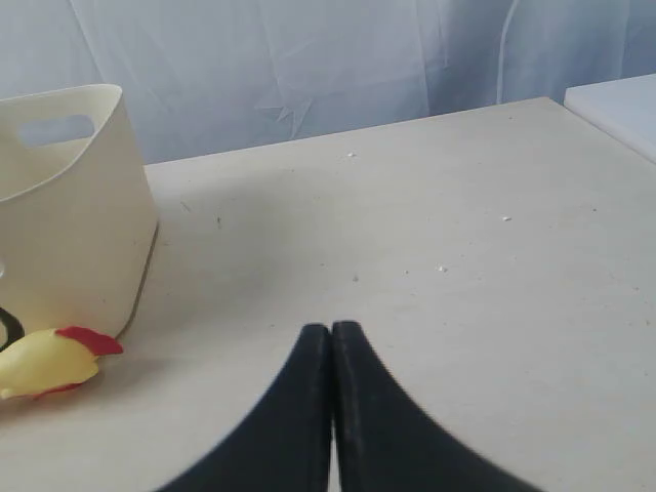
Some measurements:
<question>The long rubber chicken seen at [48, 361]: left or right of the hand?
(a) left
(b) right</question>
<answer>(a)</answer>
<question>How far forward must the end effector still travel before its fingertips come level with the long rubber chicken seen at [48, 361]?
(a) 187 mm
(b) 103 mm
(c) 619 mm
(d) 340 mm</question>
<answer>(a)</answer>
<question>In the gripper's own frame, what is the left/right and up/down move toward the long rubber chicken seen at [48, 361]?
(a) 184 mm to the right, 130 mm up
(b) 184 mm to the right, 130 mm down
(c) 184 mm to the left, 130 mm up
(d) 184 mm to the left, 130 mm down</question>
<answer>(d)</answer>
